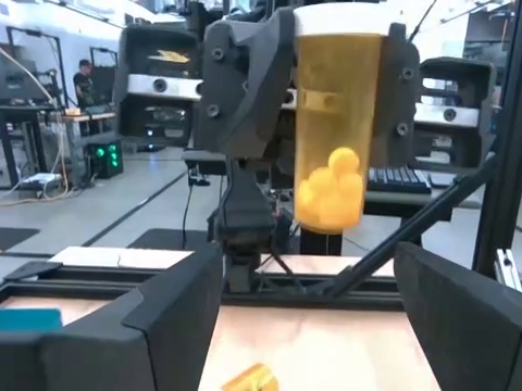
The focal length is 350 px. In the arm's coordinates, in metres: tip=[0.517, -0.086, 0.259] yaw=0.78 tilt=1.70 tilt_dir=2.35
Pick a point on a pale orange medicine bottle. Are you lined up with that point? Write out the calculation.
Pale orange medicine bottle: pixel (342, 30)
Going straight down, the gripper lands at: (310, 259)
Error right in the picture ≈ 0.005 m
Error up in the picture ≈ -0.009 m (measured in the arm's xy plane; from this camera angle, the point appears above the landing spot)
Picture right, in the arm's axes = (cos(yaw), sin(yaw)) = (cos(0.78), sin(0.78)) = (0.711, 0.703)
Picture up, in the arm's axes = (-sin(yaw), cos(yaw)) = (-0.703, 0.711)
Move = error right × picture right + error up × picture up = 0.005 × (0.711, 0.703) + (-0.009) × (-0.703, 0.711) = (0.010, -0.003) m
Target = tip + move = (0.517, -0.086) + (0.010, -0.003) = (0.527, -0.089) m
Distance to move = √(0.010² + (-0.003)²) = 0.010 m
Lined up (within 0.02 m)? 0.010 < 0.02, so yes
